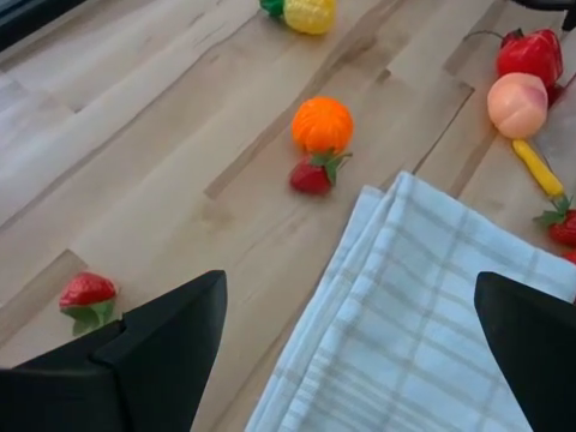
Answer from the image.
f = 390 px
> If you measured from the camera, would the spot at pixel (233, 94) or the spot at pixel (174, 223) be closer?
The spot at pixel (174, 223)
> Give the depth of the spot at pixel (532, 81) relative to the camera.
34.7 cm
> How far is the spot at pixel (532, 81) away from the spot at pixel (126, 79)?
37.6 cm
> Next: the spot at pixel (201, 311) or the spot at pixel (193, 270), which is closer to the camera?
The spot at pixel (201, 311)
> Is the gap between the camera and the spot at pixel (383, 327) smaller than 10 cm?
No
> At what distance from the camera does the spot at pixel (126, 79) appear?
36.6 cm
> Find the distance between the spot at pixel (383, 327) and the spot at pixel (193, 270).
14.5 cm
